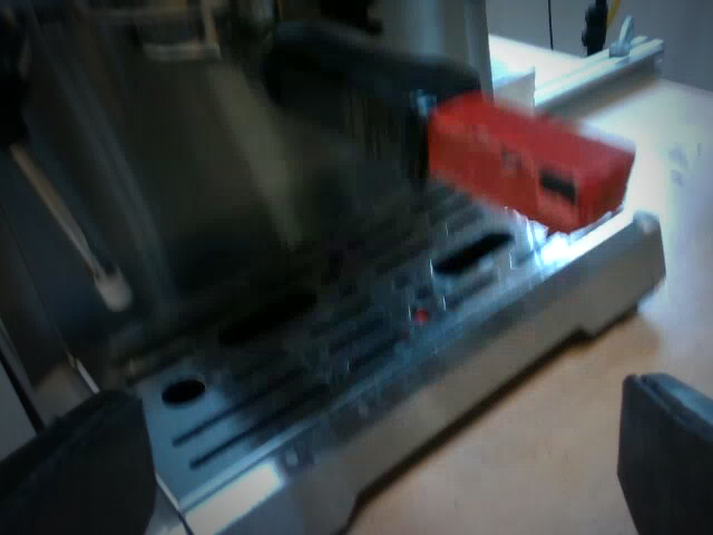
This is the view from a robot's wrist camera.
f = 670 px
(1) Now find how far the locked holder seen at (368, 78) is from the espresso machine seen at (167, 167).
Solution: Around 16.5 cm
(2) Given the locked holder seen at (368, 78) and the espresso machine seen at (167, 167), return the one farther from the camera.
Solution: The espresso machine
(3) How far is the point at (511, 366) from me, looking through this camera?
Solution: Around 33.8 cm
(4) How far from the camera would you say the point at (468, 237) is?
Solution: Around 37.7 cm
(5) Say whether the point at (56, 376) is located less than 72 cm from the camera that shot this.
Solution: Yes
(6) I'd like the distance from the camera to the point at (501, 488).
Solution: Around 30.6 cm
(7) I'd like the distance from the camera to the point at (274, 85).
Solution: Around 21.4 cm
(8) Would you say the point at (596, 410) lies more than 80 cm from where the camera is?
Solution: No
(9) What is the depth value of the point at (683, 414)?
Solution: Around 9.6 cm
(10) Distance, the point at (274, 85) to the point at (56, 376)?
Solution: Around 18.5 cm
